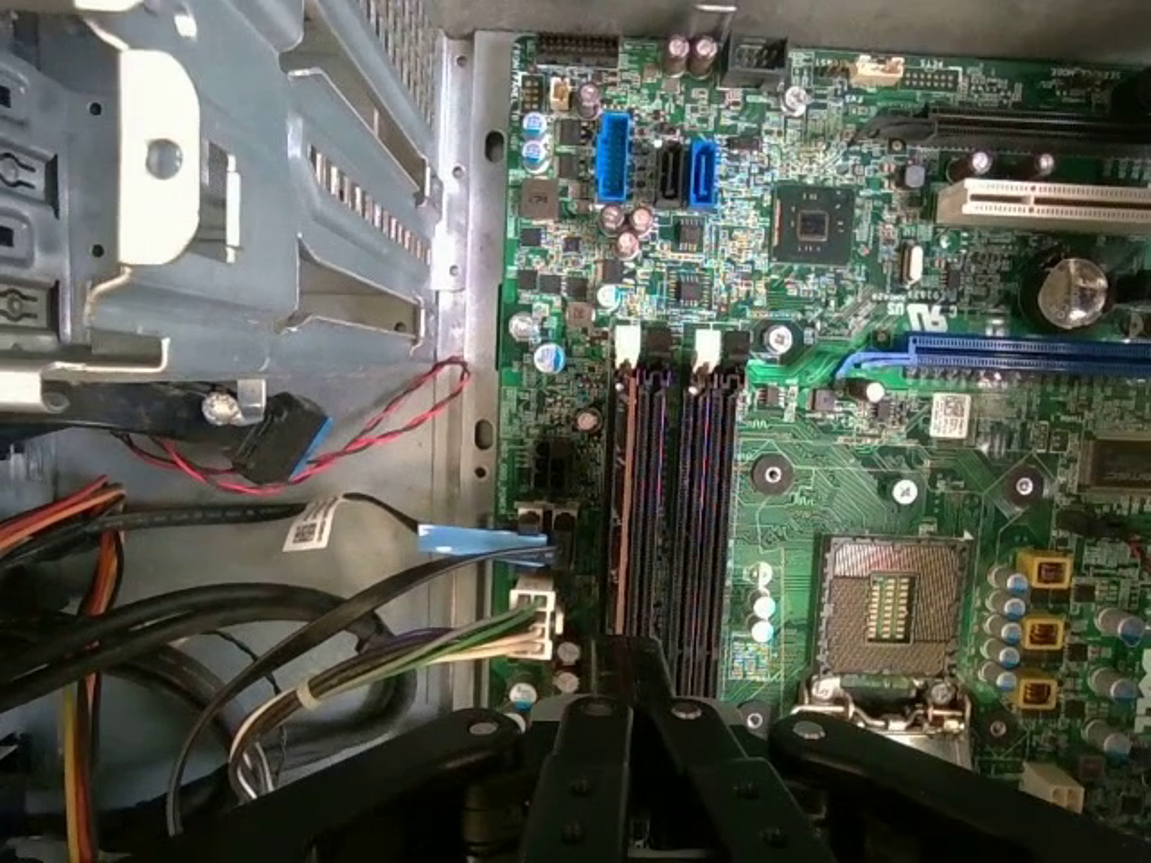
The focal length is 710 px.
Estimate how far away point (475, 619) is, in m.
0.217
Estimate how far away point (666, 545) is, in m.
0.204
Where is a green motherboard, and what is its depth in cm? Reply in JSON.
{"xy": [846, 405], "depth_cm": 20.5}
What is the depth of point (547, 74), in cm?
19.3
